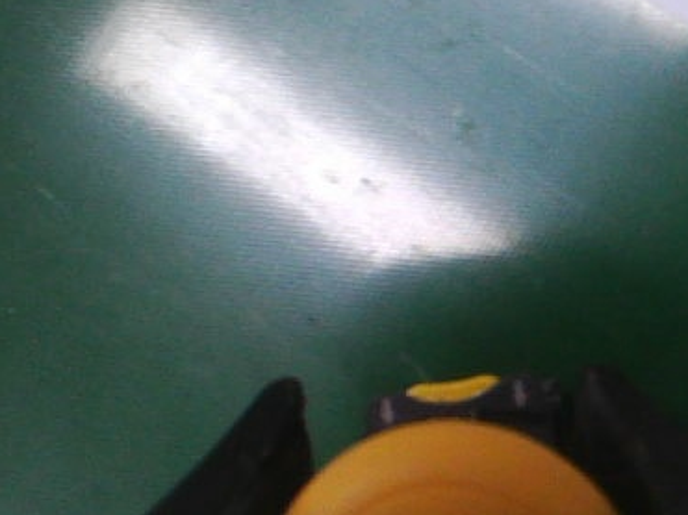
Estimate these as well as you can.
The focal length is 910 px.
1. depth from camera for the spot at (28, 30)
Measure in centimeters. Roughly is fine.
Roughly 18 cm.
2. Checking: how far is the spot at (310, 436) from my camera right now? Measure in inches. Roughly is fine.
7 in or so.
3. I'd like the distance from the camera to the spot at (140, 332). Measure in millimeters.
It's 172 mm away.
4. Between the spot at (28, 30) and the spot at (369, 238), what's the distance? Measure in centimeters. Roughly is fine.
Roughly 8 cm.
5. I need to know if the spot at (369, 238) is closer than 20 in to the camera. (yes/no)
Yes
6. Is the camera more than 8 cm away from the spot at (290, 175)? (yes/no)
Yes
